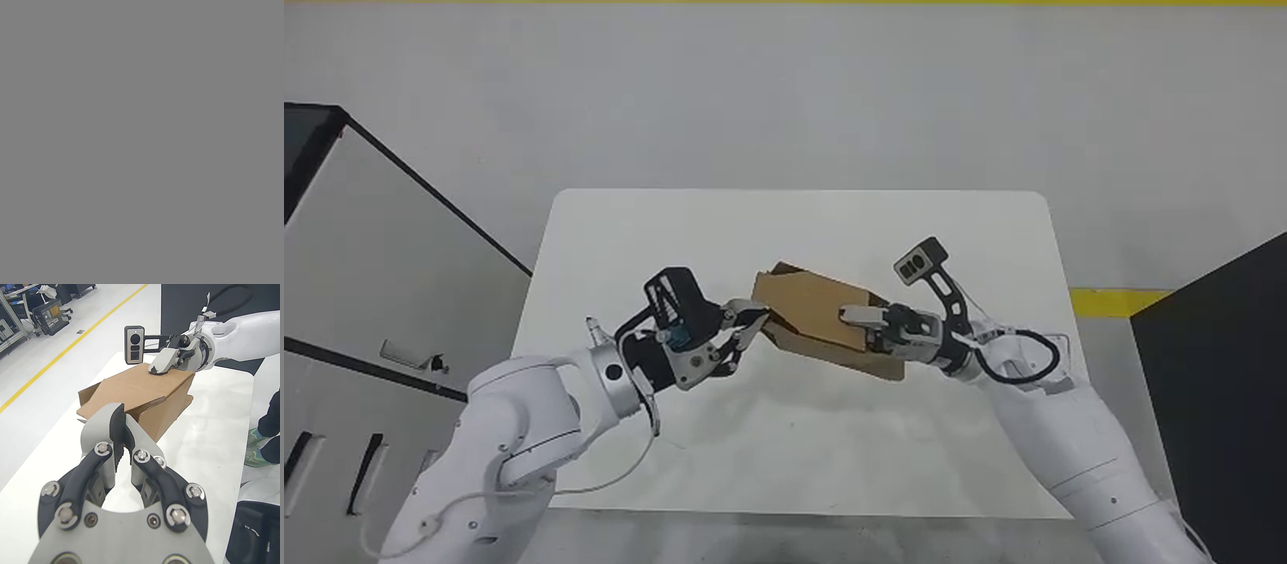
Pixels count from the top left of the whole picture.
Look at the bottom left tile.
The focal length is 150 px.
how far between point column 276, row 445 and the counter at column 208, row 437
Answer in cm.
72.4
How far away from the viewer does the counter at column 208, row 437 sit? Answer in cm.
45.2
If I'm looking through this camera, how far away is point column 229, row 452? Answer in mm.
424
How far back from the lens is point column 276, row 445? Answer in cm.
88.3
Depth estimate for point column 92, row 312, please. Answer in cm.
268.8
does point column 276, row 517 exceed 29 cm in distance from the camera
Yes.
